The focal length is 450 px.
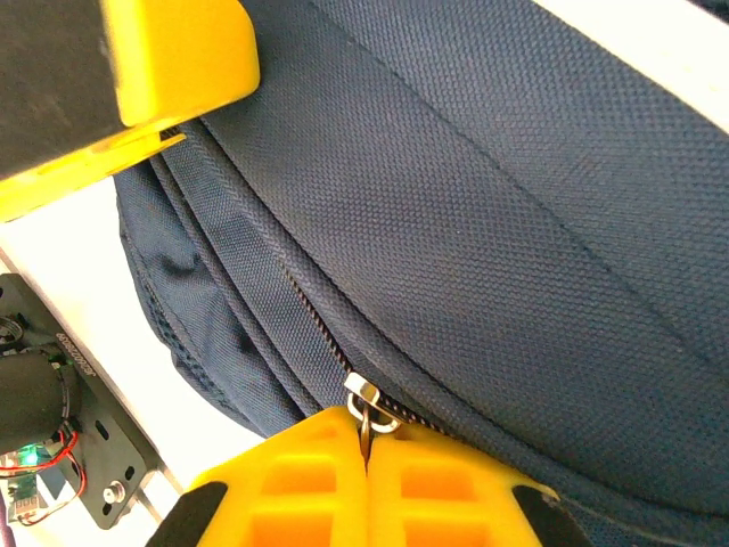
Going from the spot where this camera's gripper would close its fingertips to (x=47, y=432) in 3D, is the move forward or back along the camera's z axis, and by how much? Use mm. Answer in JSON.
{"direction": "forward", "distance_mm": 201}

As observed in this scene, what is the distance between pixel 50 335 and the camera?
0.317 meters

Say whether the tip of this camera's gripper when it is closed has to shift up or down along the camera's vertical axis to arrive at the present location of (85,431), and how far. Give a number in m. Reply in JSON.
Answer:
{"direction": "down", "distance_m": 0.074}

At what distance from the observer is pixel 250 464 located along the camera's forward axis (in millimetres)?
68

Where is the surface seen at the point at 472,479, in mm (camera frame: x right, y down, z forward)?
(16, 30, 65)

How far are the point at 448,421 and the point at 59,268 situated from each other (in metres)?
0.346

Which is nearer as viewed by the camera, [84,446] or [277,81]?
[277,81]

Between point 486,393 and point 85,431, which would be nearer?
point 486,393

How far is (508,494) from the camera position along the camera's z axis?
6.0cm

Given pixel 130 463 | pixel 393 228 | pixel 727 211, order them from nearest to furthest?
pixel 727 211 → pixel 393 228 → pixel 130 463

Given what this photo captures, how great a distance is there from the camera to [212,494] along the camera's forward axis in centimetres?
6.0

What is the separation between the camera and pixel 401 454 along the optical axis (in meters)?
0.071

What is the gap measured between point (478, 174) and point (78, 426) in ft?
1.121

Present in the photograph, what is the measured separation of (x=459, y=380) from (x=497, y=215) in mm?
27

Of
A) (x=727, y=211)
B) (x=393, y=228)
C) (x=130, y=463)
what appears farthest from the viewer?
(x=130, y=463)

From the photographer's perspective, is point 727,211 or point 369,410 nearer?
point 727,211

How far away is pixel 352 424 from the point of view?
82mm

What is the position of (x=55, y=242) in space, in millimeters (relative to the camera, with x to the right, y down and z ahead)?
(-227, -23, 327)

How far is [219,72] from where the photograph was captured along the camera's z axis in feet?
0.226

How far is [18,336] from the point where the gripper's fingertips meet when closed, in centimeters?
34.5

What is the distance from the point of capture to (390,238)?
0.076m

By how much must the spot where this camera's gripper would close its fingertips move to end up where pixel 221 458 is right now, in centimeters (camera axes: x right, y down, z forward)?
(-8.5, 7.6, 16.9)

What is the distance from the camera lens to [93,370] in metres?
0.309

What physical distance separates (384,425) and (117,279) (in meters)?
0.276

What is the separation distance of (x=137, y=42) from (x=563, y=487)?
0.087 metres

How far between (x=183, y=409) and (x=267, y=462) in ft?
0.765

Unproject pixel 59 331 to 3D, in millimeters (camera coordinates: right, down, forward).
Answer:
(-220, 42, 322)
